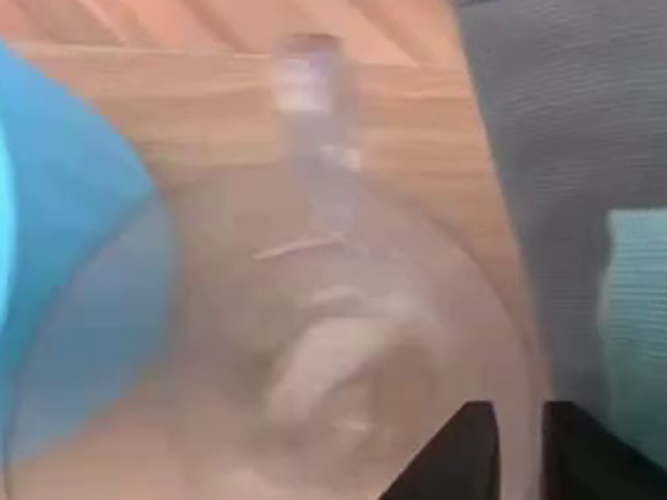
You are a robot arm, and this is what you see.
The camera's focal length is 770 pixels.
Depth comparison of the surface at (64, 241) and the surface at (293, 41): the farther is the surface at (293, 41).
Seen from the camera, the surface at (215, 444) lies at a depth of 19.7 centimetres.
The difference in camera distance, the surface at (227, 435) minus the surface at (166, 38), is -5.2 centimetres.
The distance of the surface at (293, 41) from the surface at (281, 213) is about 7.1 centimetres.
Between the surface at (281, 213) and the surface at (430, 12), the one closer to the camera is the surface at (281, 213).
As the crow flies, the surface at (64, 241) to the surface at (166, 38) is 13.7 centimetres.
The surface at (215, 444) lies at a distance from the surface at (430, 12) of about 14.5 centimetres.
